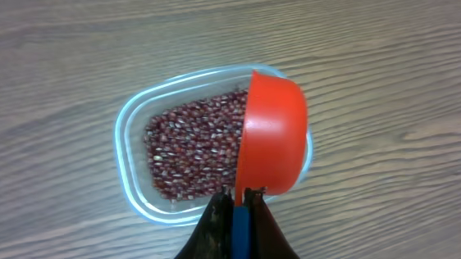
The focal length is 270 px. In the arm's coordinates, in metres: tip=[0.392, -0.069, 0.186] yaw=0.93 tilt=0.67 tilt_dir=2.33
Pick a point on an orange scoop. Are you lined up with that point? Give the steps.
Orange scoop: at (276, 115)
Where the gripper would land if lowered vertically: (222, 185)
Error right in the picture ≈ 0.014 m
Error up in the picture ≈ 0.037 m
Picture right, in the arm's axes = (cos(yaw), sin(yaw)) = (cos(0.93), sin(0.93)) = (0.598, 0.802)
Picture up, in the arm's axes = (-sin(yaw), cos(yaw)) = (-0.802, 0.598)
Move = error right * picture right + error up * picture up = 0.014 * (0.598, 0.802) + 0.037 * (-0.802, 0.598) = (-0.021, 0.033) m
New position = tip + move = (0.392, -0.069) + (-0.021, 0.033) = (0.371, -0.036) m
Length of the move = sqrt((-0.021)^2 + 0.033^2) = 0.039 m
Lined up (within 0.02 m)? 0.039 >= 0.02, so no
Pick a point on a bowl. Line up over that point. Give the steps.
Bowl: at (207, 83)
Where the gripper would land if lowered vertically: (222, 185)
Error right in the picture ≈ -0.018 m
Error up in the picture ≈ 0.090 m
Picture right, in the arm's axes = (cos(yaw), sin(yaw)) = (cos(0.93), sin(0.93)) = (0.598, 0.802)
Picture up, in the arm's axes = (-sin(yaw), cos(yaw)) = (-0.802, 0.598)
Move = error right * picture right + error up * picture up = -0.018 * (0.598, 0.802) + 0.090 * (-0.802, 0.598) = (-0.083, 0.039) m
New position = tip + move = (0.392, -0.069) + (-0.083, 0.039) = (0.309, -0.030) m
Length of the move = sqrt((-0.083)^2 + 0.039^2) = 0.092 m
Already lined up (within 0.02 m)? 0.092 >= 0.02, so no
